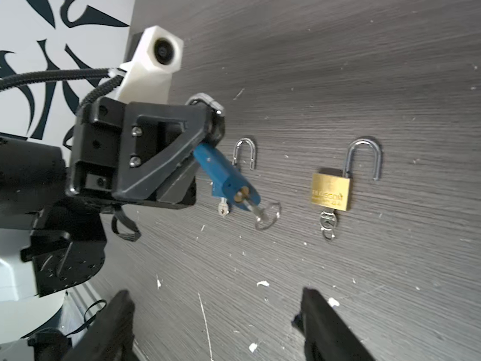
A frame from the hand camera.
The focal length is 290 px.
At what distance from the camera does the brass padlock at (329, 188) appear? 26 centimetres.
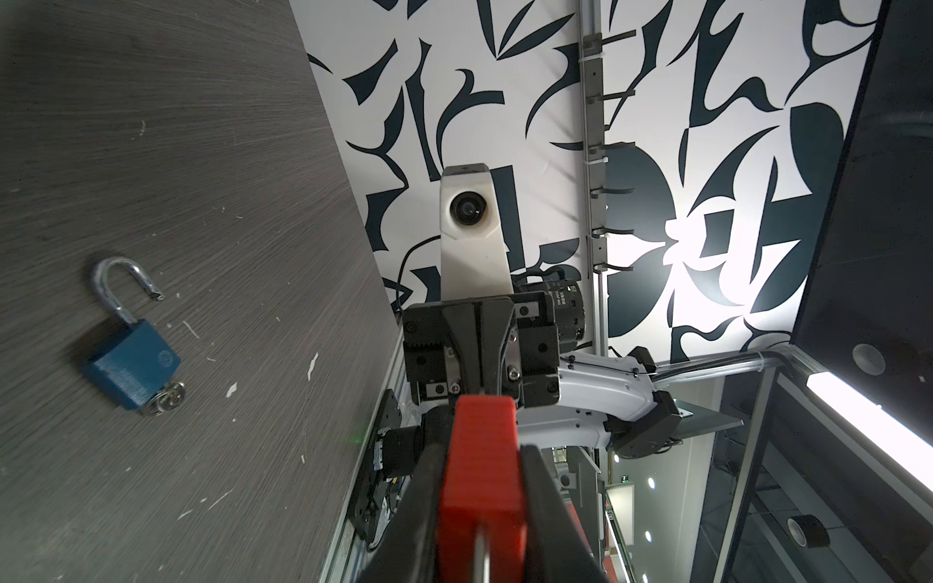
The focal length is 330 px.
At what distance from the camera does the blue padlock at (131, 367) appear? 19 centimetres.
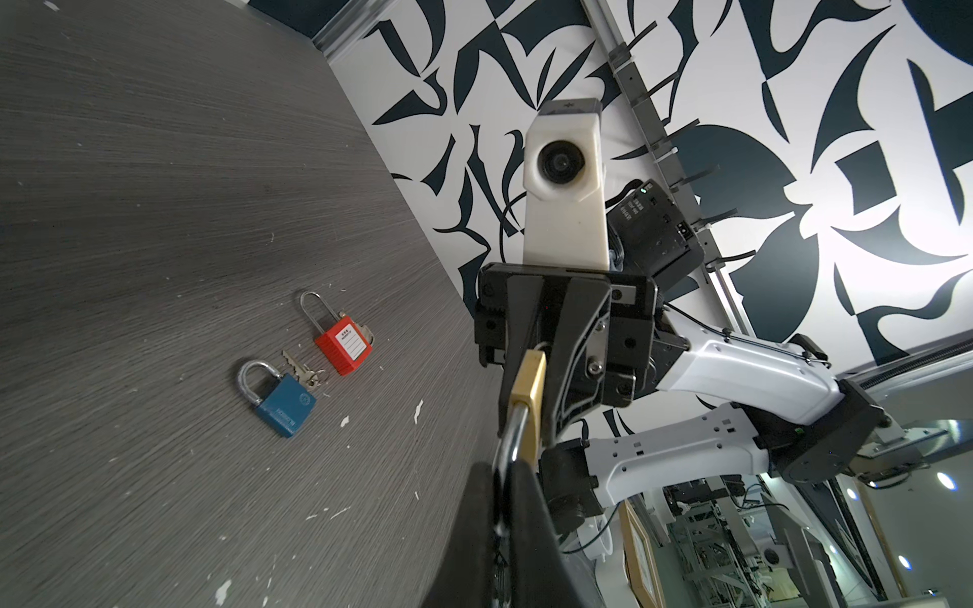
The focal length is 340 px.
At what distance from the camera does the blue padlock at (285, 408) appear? 27 centimetres.
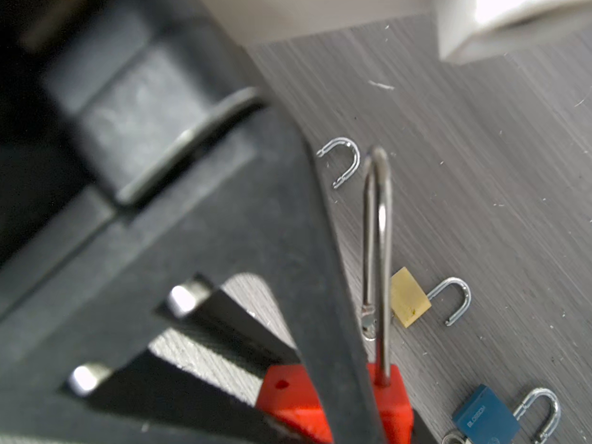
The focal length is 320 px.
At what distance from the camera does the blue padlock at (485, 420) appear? 23 centimetres.
